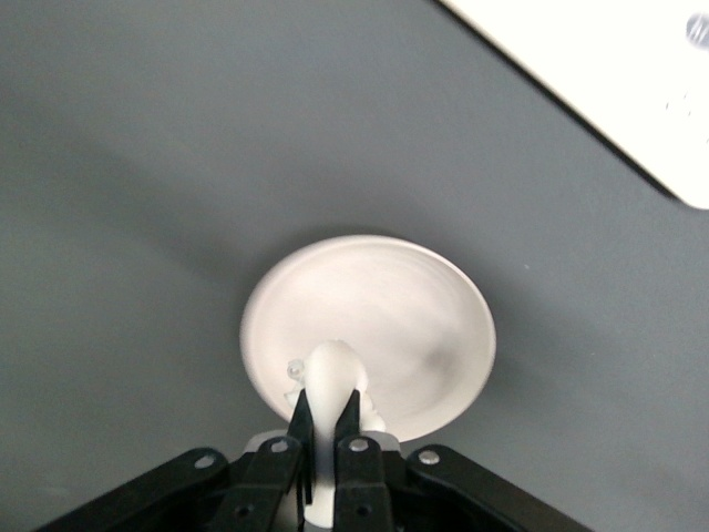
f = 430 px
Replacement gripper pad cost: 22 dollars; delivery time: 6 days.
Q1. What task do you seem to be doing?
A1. Handling a white object at a dish

Q2. What's the depth of pixel (520,225) in this frame?
A2. approx. 325 mm

Q3. Need depth of pixel (59,442) from the camera.
A3. approx. 430 mm

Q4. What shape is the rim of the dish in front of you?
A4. Round

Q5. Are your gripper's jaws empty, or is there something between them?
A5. There is a white object between the jaws.

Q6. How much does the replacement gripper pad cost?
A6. The replacement gripper pad costs 22 dollars.

Q7. Which one's nearer, pixel (62,81) or pixel (552,389)?
A7. pixel (62,81)

Q8. Compare the depth of the plate at (410,321) and the spot at (330,371); which is closer to the camera?
A8. the spot at (330,371)

